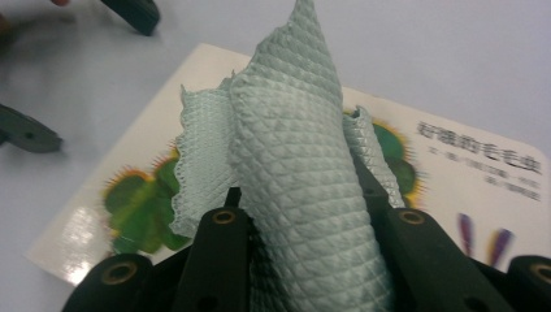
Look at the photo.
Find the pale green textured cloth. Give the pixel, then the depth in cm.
(x=299, y=161), 6.7 centimeters
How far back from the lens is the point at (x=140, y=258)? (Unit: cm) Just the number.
6.1
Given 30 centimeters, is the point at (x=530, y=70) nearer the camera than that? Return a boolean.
True
